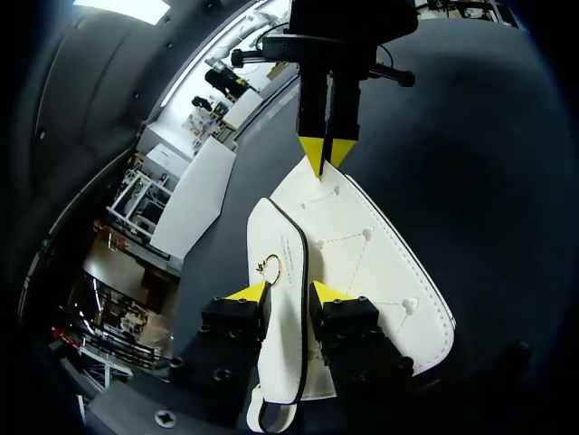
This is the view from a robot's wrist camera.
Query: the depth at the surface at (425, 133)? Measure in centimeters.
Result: 15.9 cm
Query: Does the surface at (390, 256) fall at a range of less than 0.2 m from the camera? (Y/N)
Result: Y
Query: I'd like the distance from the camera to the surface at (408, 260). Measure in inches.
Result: 3.1 in
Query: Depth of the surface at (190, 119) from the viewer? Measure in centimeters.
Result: 431.5 cm
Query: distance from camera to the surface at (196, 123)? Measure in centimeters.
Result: 443.8 cm
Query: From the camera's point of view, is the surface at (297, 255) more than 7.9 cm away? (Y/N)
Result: Y
